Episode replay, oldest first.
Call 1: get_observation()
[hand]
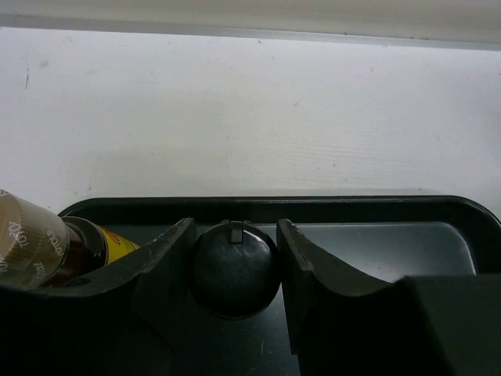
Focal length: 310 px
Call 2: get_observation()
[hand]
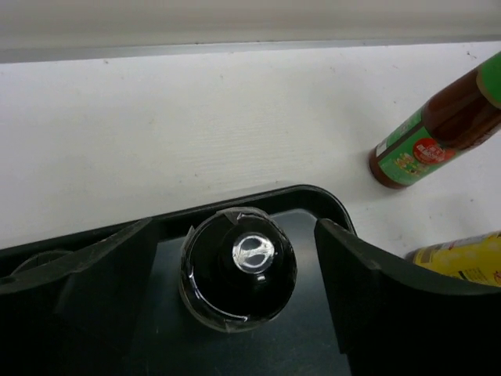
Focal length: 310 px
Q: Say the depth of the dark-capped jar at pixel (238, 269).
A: 0.115 metres
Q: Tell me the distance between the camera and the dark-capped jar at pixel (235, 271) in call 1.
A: 0.121 metres
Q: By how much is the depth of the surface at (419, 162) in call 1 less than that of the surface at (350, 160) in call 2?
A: 0.046 metres
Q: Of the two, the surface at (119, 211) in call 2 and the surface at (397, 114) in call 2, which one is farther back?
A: The surface at (397, 114) in call 2
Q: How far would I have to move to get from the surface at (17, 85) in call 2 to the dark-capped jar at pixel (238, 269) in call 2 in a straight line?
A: 0.293 metres
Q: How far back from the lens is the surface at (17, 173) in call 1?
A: 0.252 metres
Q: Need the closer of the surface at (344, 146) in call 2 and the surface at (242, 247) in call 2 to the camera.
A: The surface at (242, 247) in call 2
